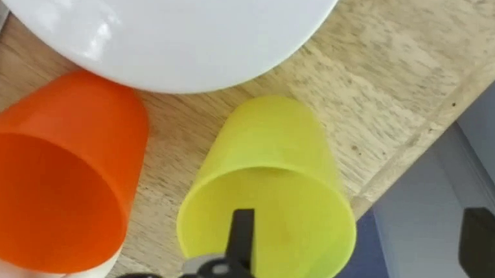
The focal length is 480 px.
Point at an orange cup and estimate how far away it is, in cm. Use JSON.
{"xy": [39, 172], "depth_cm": 24.1}
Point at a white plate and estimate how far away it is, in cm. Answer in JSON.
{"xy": [177, 16], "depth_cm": 22.5}
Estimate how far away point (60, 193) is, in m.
0.243
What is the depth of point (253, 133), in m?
0.197
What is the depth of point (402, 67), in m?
0.242
